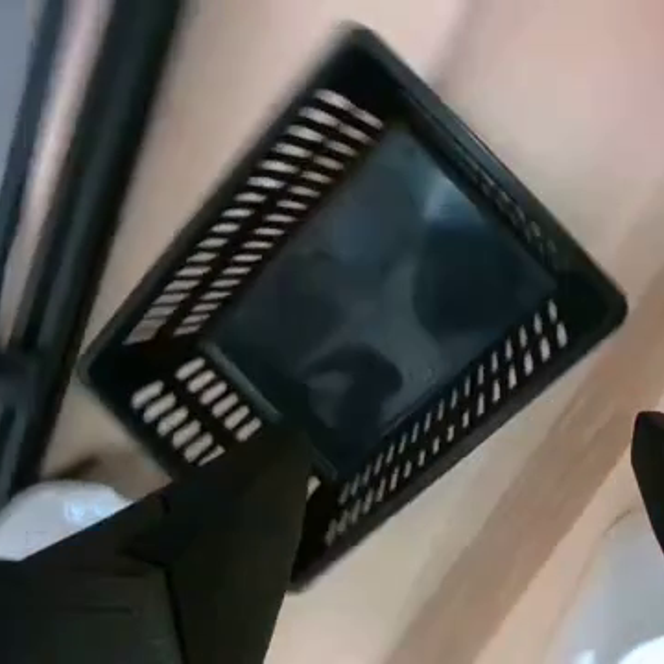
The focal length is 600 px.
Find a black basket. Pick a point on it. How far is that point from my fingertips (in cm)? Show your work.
Where the fingertips would meet: at (470, 443), depth: about 11.0 cm
Black basket: at (194, 408), depth: about 23.9 cm
Ahead = object depth - fingertip depth = 23.9 - 11.0 = 12.9 cm
Right of the fingertips: about -9.9 cm
Down from the fingertips: about 0.9 cm
Total distance = sqrt(ahead^2 + right^2 + down^2) = sqrt(12.9^2 + (-9.9)^2 + 0.9^2) = 16.3 cm
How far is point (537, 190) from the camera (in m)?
0.207
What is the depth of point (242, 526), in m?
0.075
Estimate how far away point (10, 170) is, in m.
0.238
